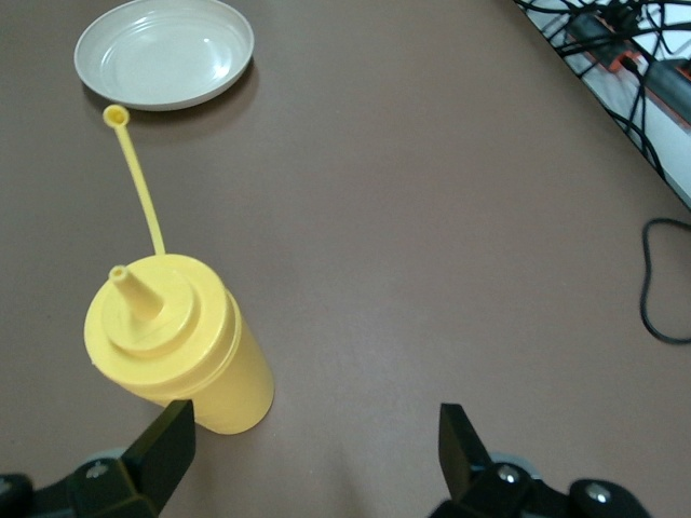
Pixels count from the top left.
How far should the hand move laterally to line up with the yellow squeeze bottle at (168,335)?

2.4 inches left

State the up/down offset of the yellow squeeze bottle from the gripper's pointing line in the end effector's frame.

1.2 inches up

